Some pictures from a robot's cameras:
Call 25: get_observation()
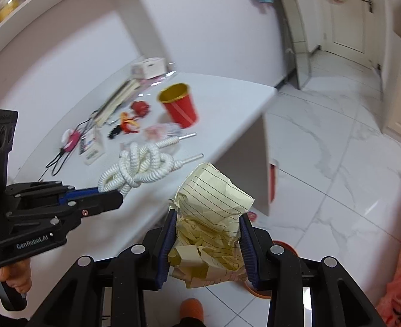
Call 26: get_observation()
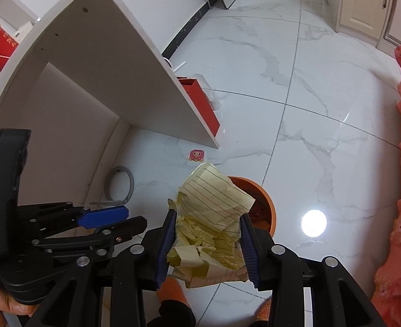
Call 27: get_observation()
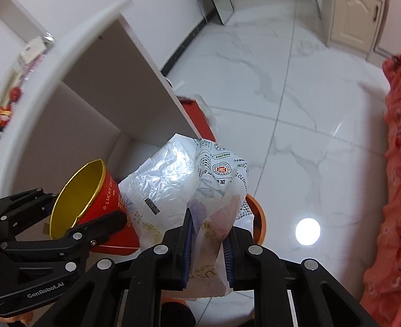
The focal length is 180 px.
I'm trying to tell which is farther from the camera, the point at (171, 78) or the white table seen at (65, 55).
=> the point at (171, 78)
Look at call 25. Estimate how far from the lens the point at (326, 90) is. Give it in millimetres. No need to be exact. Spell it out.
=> one thousand three hundred eighty-nine millimetres
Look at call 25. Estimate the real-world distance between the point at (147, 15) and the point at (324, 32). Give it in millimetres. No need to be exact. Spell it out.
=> two thousand seven hundred fifty-one millimetres
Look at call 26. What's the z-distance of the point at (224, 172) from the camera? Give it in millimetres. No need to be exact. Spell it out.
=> seven hundred thirty-one millimetres
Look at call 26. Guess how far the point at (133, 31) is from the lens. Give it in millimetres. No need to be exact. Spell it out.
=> two hundred forty-nine millimetres
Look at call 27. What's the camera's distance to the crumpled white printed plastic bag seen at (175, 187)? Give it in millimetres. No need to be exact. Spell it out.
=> one hundred thirty-nine millimetres
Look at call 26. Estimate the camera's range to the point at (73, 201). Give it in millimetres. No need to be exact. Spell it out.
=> seven hundred seventy-six millimetres
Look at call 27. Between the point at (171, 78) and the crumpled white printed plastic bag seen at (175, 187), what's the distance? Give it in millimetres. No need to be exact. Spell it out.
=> one thousand one hundred ninety-four millimetres
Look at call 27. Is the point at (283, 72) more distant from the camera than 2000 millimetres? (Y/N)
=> N
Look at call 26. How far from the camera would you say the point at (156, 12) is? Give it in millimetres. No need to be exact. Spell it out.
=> eight hundred thirty-nine millimetres
